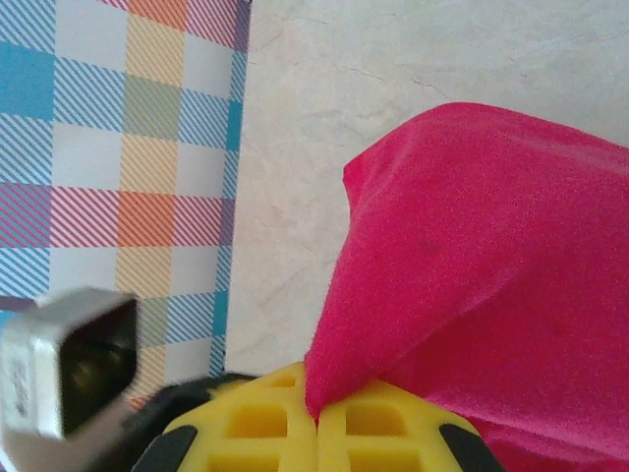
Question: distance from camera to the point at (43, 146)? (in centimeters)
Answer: 51.5 cm

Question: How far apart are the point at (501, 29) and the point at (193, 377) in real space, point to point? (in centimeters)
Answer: 69.2 cm

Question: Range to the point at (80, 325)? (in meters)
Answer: 0.129 m

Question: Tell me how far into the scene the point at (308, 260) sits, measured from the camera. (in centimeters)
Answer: 49.1 cm

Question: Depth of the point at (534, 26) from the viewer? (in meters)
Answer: 0.289 m

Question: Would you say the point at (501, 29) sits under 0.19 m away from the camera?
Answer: no

